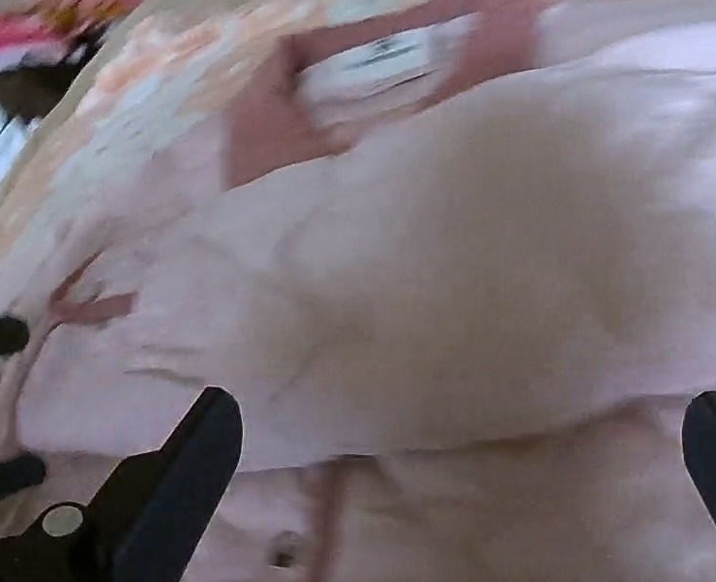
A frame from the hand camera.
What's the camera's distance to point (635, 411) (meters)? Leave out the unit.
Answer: 0.172
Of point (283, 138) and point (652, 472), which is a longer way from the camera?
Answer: point (283, 138)
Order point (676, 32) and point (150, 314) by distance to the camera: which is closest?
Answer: point (676, 32)
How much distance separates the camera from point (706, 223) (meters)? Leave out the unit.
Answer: 0.167
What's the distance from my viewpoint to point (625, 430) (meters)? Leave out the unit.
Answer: 0.170
